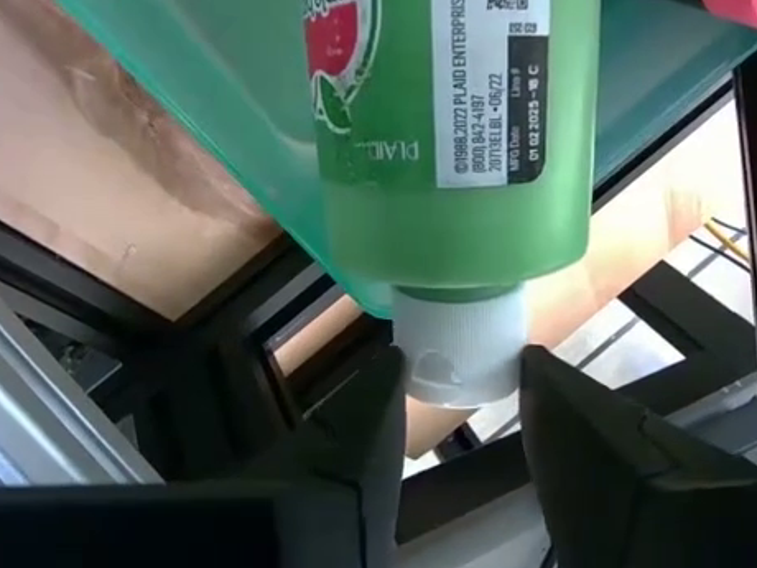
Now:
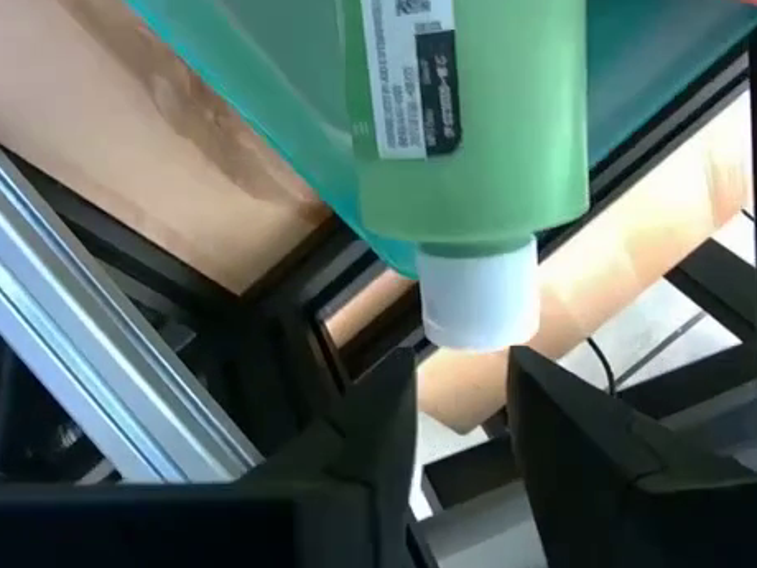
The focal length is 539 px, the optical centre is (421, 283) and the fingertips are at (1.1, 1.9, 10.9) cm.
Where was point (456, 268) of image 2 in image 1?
[441, 312]
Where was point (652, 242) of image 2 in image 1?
[610, 263]
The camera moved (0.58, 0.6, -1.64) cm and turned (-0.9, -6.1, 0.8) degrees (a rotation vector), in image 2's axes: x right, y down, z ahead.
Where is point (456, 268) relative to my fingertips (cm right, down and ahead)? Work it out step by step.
In image 1: (441, 312)
Lens distortion: small
Without the rotation = (441, 312) rotated by (0.9, 6.1, -0.8) degrees = (499, 303)
Shift in x = 499 - 456 = 43 px
Pixels from centre = 499 - 421 = 78 px
Depth = (focal length * move right - pixels from centre * move ahead) / shift = (539 * 0.58 - 78 * (-1.64)) / 43 = (312.62 - (-127.92)) / 43 = 440.54 / 43 = 10.2 cm
Right of the camera = (x - centre x) * depth / focal length = (456 - 421) * 10.2 / 539 = 0.7 cm
Down from the camera = (y - centre y) * depth / focal length = (268 - 283) * 10.2 / 539 = -0.3 cm
From the fingertips = (right, down, depth) - fingertips = (0.7, -0.3, 10.2) - (1.1, 1.9, 10.9) = (-0.4, -2.2, -0.7) cm
Is that point where the fingertips would close? no
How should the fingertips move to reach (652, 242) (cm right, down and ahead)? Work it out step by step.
In image 1: (610, 263)
Lens distortion: small
Without the rotation = (610, 263) rotated by (0.9, 6.1, -0.8) degrees = (677, 250)
Shift in x = 677 - 652 = 25 px
Pixels from centre = 677 - 421 = 256 px
Depth = (focal length * move right - pixels from centre * move ahead) / shift = (539 * 0.58 - 256 * (-1.64)) / 25 = (312.62 - (-419.84)) / 25 = 732.46 / 25 = 29.3 cm
Right of the camera = (x - centre x) * depth / focal length = (652 - 421) * 29.3 / 539 = 12.6 cm
Down from the camera = (y - centre y) * depth / focal length = (242 - 283) * 29.3 / 539 = -2.2 cm
From the fingertips = (right, down, depth) - fingertips = (12.6, -2.2, 29.3) - (1.1, 1.9, 10.9) = (11.5, -4.1, 18.4) cm
Is that point where the fingertips would close? no
